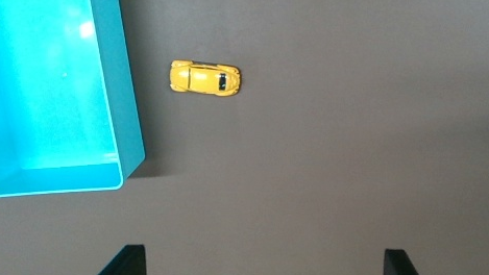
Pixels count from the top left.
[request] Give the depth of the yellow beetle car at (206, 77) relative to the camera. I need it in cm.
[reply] 59.6
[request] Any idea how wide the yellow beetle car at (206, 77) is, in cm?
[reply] 4.4
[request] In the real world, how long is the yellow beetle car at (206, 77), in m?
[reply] 0.108
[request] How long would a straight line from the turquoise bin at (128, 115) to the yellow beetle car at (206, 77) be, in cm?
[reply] 12.7
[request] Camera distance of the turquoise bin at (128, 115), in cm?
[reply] 59.1
